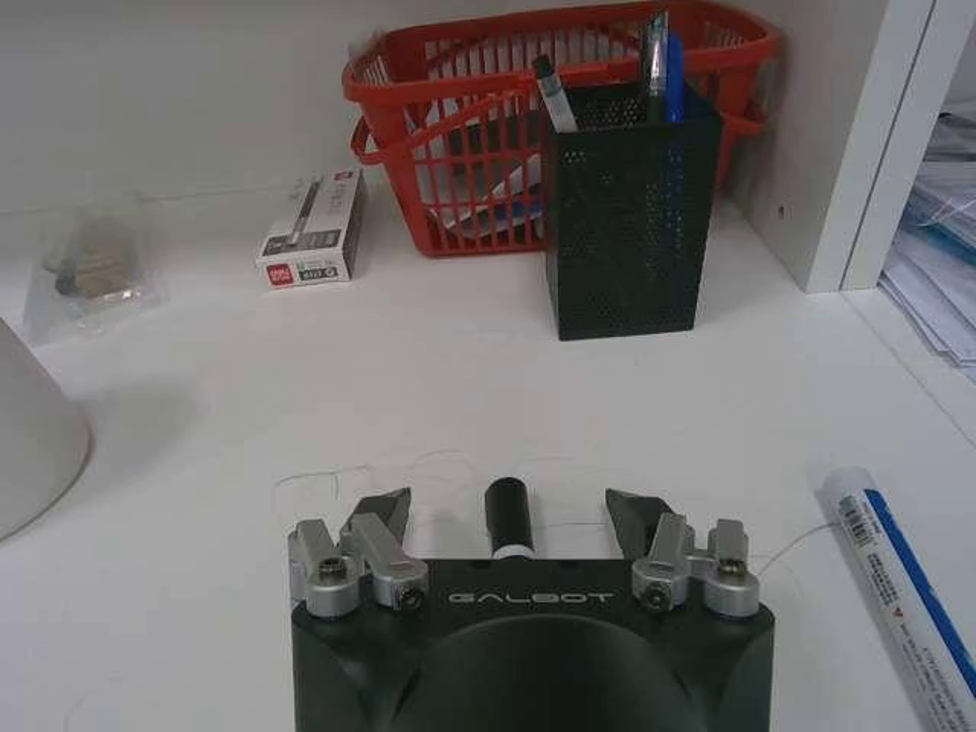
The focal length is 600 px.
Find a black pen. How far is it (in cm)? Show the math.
Location: (505, 511)
Edge pixels: (485, 521), (529, 517)
Apparent size = √((529 - 485)² + (521 - 517)²) = 44 px
Physical size ≈ 1.6 cm
Distance from the camera = focal length × physical size / apparent size = 600 × 1.6 / 44 = 21.8 cm
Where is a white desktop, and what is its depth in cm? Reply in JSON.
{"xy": [227, 458], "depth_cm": 27.5}
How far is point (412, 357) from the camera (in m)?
0.322
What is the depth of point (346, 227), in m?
0.406
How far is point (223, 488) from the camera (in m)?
0.261
